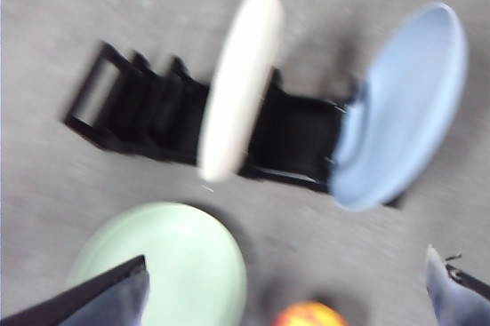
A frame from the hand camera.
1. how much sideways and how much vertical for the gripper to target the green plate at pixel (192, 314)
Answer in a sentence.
I'd say 0.106 metres left and 0.209 metres down.
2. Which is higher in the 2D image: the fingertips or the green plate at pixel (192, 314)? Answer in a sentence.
In the 2D image, the fingertips appear higher than the green plate at pixel (192, 314).
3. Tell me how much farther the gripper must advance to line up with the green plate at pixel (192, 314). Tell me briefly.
Something like 0.238 metres.
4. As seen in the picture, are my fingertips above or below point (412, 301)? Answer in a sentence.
In the picture, the fingertips are above point (412, 301).
